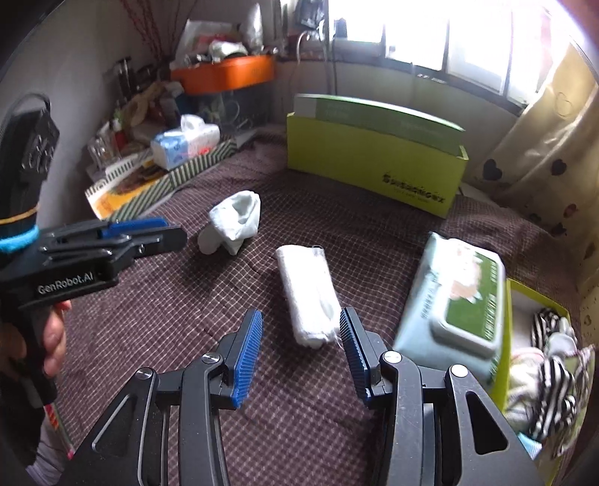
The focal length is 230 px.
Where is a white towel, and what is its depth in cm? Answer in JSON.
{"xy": [315, 309], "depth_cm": 18.0}
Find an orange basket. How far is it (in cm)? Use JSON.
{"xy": [236, 73], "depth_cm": 39.2}
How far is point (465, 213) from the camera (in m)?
0.281
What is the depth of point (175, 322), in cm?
19.8
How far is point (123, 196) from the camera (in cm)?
37.4
